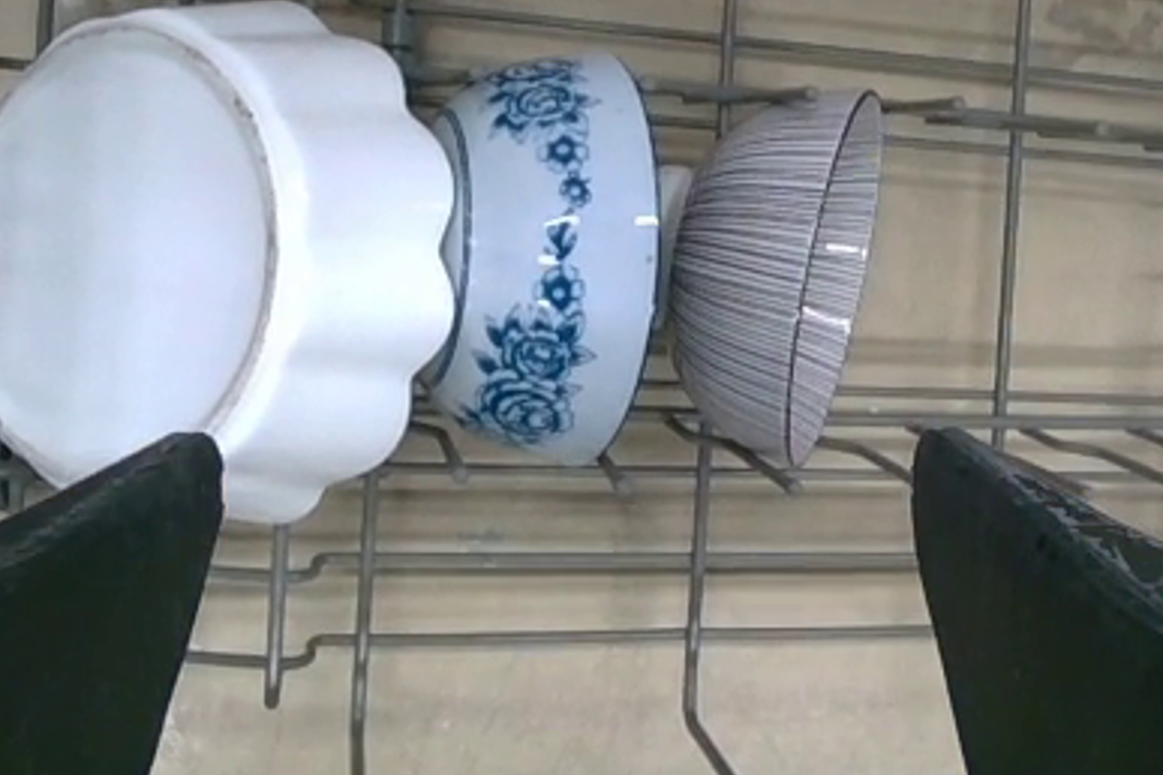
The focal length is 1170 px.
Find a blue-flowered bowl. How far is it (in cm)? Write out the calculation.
Pixel: (548, 247)
Edge pixels: (537, 450), (551, 60)
Span in the image = √((551 − 537)² + (450 − 60)²) = 390 px
Actual span ≈ 10.0 cm
Distance = focal length × actual span / span in the image = 1170 × 10.0 / 390 = 30.0 cm
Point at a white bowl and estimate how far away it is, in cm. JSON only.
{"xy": [208, 196], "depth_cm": 26.5}
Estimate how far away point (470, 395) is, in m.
0.295
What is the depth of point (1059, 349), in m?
0.457
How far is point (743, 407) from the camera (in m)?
0.309
